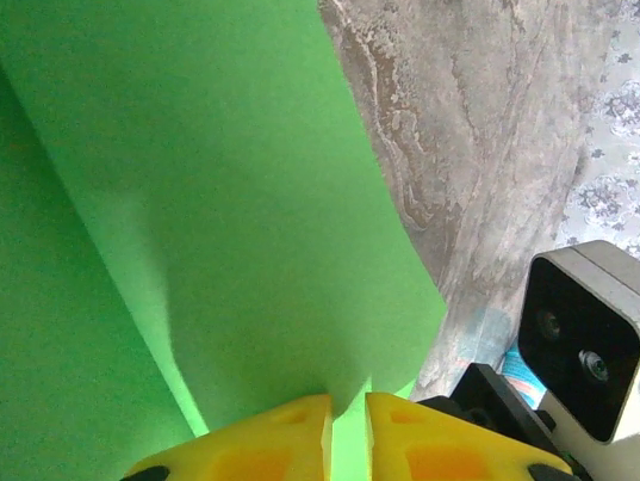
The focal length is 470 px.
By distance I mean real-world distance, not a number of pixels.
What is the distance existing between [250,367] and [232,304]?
0.043 feet

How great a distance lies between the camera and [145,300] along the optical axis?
0.07m

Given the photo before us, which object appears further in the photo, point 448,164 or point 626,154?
point 626,154

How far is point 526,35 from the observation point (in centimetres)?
22.4

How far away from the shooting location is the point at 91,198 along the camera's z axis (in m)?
0.06

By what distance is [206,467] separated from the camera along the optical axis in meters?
0.06

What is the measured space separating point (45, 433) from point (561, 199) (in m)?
0.51

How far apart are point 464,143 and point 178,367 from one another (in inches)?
6.01

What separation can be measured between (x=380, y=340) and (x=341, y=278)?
22 mm

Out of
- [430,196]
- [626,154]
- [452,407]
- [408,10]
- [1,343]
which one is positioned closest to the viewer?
[1,343]

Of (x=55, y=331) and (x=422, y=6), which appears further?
(x=422, y=6)

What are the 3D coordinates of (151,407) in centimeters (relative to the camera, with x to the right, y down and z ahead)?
(-3.0, 3.0, 8.4)

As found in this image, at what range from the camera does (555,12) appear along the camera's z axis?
260 millimetres

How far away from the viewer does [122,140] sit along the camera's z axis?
0.201 ft

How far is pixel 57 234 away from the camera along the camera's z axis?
0.06 meters

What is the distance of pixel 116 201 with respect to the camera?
0.07 m

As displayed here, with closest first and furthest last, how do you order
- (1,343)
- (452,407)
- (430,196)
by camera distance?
(1,343) → (452,407) → (430,196)

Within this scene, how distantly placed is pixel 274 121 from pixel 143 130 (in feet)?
0.06

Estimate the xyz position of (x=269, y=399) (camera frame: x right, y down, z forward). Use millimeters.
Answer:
(-9, 29, 86)

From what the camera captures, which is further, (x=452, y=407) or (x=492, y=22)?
(x=492, y=22)

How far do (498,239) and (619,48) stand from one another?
0.42 metres

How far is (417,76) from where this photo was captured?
0.14 m

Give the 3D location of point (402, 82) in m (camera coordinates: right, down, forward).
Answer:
(0.024, -0.046, 0.135)
